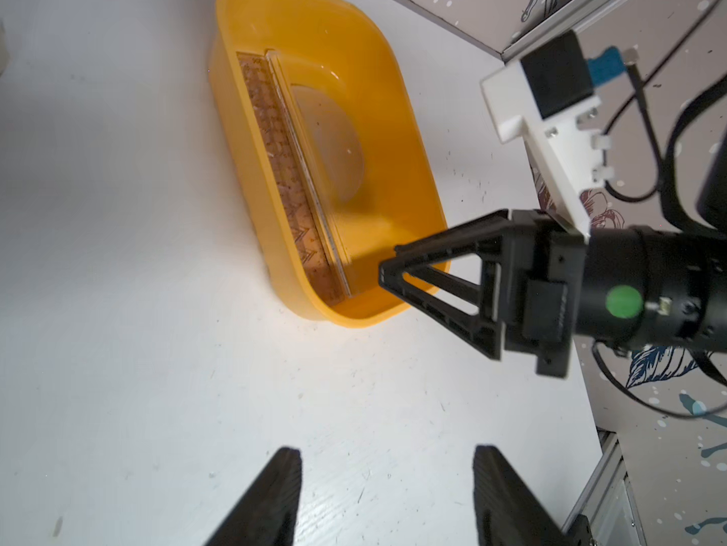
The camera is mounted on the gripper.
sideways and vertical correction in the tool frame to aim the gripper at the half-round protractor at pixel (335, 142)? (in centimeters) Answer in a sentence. The alignment correction needed for the half-round protractor at pixel (335, 142) in the end effector's frame is 5.2 cm to the left and 3.9 cm up.
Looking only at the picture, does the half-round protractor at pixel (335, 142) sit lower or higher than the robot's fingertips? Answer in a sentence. In the picture, the half-round protractor at pixel (335, 142) appears higher than the robot's fingertips.
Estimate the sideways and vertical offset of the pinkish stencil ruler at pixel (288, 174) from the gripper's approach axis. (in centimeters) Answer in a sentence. In the gripper's own frame, pointing the fingers straight at the pinkish stencil ruler at pixel (288, 174) calls for a shift of 8.5 cm to the left and 2.3 cm up.
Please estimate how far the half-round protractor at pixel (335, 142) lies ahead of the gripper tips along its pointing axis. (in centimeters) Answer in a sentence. Ignoring sideways offset, the half-round protractor at pixel (335, 142) is ahead of the fingertips along the tool axis by 28.4 cm.
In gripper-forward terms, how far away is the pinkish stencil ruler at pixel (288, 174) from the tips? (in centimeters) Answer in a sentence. For the fingertips to be even with the pinkish stencil ruler at pixel (288, 174), the arm must advance 22.8 cm.
